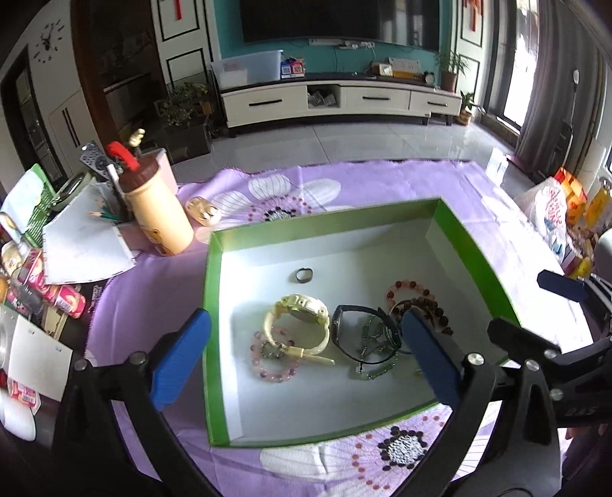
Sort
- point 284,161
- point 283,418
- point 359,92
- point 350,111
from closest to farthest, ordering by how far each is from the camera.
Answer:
point 283,418, point 284,161, point 359,92, point 350,111

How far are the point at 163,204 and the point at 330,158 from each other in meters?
1.21

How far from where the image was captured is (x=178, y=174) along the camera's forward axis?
4.500 feet

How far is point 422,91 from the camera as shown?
57.93 inches

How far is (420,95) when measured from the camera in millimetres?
1491

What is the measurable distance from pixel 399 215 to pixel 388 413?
220 millimetres

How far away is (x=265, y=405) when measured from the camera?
0.18 meters

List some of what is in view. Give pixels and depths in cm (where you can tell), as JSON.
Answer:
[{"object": "cream watch", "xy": [302, 317], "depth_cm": 23.0}, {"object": "silver chain", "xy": [373, 337]}, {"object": "dark ring", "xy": [304, 274]}, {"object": "green box", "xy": [212, 291], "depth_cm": 20.6}, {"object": "pink bead bracelet", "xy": [274, 367]}, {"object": "small round case", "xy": [203, 210], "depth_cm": 35.0}]

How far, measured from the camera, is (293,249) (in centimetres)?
27.8

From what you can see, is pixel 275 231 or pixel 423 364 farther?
pixel 275 231

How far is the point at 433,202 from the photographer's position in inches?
10.23

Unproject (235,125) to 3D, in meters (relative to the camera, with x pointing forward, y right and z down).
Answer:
(1.545, -0.528, -0.868)

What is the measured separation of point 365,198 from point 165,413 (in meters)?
0.41

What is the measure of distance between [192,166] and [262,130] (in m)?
0.61

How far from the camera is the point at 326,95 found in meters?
1.55

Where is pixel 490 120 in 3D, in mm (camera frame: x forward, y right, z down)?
(1777, 2098, -1391)

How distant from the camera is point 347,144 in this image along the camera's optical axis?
1.46 m

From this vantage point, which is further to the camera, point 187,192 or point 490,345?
point 187,192
